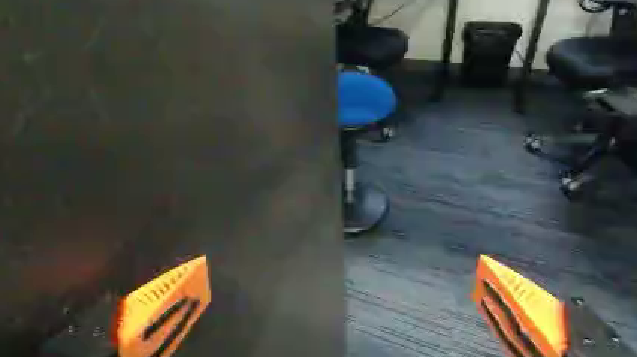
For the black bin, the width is 0.33 m.
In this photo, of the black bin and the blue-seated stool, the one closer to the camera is the blue-seated stool.
